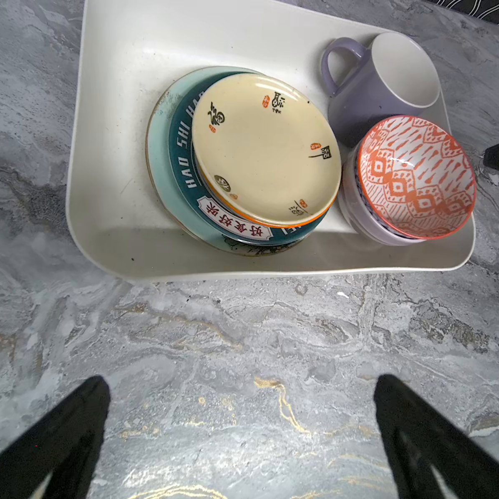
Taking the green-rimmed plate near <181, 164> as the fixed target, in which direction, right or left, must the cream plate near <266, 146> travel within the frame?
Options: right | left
left
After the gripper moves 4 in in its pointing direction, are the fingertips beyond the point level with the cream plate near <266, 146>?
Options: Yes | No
No
